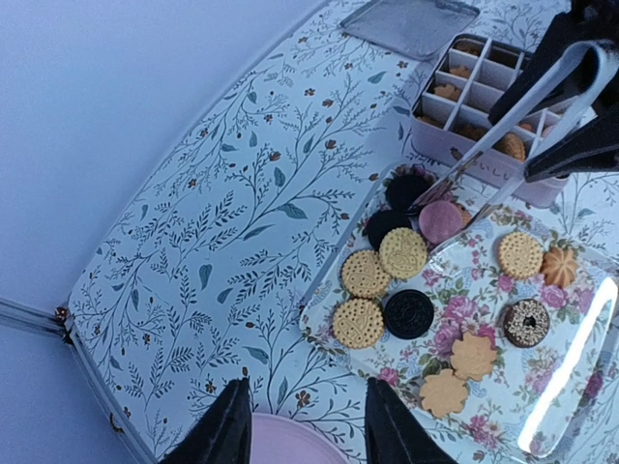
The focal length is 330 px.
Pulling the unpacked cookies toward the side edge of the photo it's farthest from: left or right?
Left

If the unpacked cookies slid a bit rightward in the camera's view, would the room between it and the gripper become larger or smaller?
Larger

